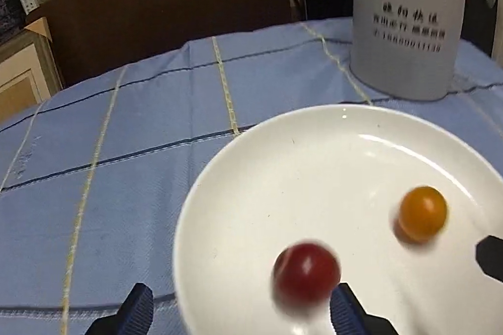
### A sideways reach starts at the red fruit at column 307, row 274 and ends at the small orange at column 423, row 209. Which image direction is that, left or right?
Right.

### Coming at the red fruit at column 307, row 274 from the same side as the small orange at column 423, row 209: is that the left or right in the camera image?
Right.

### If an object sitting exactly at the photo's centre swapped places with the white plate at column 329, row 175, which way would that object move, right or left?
Right.

